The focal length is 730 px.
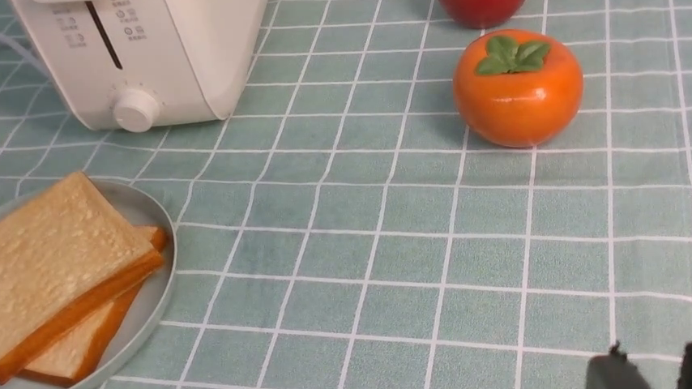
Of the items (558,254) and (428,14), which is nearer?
(558,254)

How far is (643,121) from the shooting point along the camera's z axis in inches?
19.64

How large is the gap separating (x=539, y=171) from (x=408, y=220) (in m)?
0.09

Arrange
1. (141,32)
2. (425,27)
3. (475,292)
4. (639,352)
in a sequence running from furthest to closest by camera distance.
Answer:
(425,27) > (141,32) > (475,292) > (639,352)

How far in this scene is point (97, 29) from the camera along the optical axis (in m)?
0.51

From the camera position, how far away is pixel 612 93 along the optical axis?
0.52 metres

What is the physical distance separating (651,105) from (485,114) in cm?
12.5

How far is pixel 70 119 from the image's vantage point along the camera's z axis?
63.1 centimetres

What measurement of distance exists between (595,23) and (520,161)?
163 millimetres

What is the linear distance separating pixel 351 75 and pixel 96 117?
0.20 m

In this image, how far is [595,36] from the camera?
0.57 meters

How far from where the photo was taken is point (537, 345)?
15.57 inches

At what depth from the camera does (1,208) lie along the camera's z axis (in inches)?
21.24

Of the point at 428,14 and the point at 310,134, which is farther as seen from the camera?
the point at 428,14

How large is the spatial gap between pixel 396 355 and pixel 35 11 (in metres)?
0.33

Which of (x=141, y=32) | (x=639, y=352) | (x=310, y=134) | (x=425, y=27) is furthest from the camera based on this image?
(x=425, y=27)

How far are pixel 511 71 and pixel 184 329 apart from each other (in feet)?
0.86

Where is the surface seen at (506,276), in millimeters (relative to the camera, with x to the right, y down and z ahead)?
(95, 49, 431)

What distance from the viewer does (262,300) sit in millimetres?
457

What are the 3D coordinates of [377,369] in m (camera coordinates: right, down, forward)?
(0.017, 0.098, 0.406)

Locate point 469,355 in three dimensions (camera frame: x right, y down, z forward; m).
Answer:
(0.068, 0.089, 0.400)

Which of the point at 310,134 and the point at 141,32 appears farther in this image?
the point at 310,134

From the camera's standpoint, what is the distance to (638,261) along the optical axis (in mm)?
419
